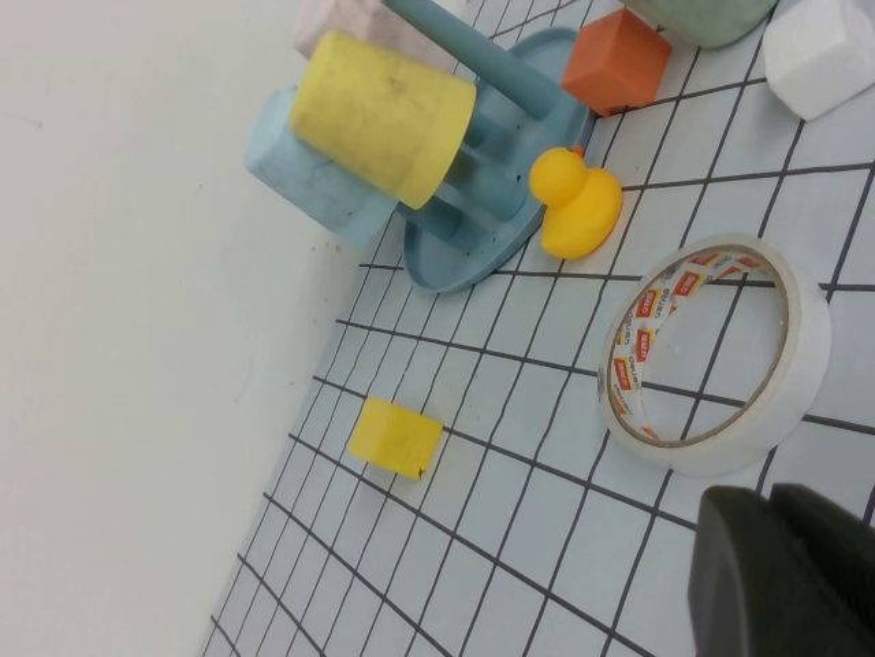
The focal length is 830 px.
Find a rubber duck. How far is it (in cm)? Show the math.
Position in the image: (581, 197)
Endpoints: (568, 149), (589, 253)
Size in pixels = √((589 - 568)² + (253 - 149)²) = 106 px
Physical size ≈ 5.2 cm
Distance = focal length · physical size / size in pixels = 830 · 5.2 / 106 = 40.7 cm
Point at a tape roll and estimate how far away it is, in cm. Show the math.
Position in the image: (782, 400)
Endpoints: (650, 460), (781, 256)
Size in pixels = √((781 - 650)² + (460 - 256)²) = 242 px
Physical size ≈ 8.7 cm
Distance = focal length · physical size / size in pixels = 830 · 8.7 / 242 = 29.8 cm
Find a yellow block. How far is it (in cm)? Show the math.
Position in the image: (393, 437)
Endpoints: (358, 423), (432, 453)
Size in pixels = √((432 - 358)² + (453 - 423)²) = 80 px
Physical size ≈ 4.6 cm
Distance = focal length · physical size / size in pixels = 830 · 4.6 / 80 = 47.7 cm
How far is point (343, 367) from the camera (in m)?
0.634
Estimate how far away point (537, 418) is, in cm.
40.8
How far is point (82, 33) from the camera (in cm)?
56.8
